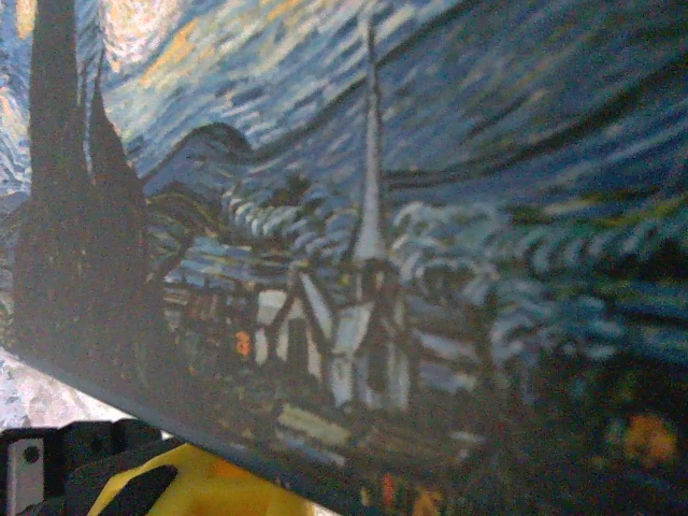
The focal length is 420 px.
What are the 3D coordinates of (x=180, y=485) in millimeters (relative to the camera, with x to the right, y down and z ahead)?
(-23, 32, 58)

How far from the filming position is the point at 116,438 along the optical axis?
182mm

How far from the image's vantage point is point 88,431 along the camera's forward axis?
0.17 metres

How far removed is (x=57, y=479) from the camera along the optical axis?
161 mm

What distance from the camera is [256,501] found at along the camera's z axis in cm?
5.9

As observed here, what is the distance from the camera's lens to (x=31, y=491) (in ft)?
0.49

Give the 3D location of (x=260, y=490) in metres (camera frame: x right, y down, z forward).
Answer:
(-0.012, 0.033, 0.059)

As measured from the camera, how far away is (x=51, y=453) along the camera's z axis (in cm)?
16.3

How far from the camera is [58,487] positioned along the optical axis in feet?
0.53

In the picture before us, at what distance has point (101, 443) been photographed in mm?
176
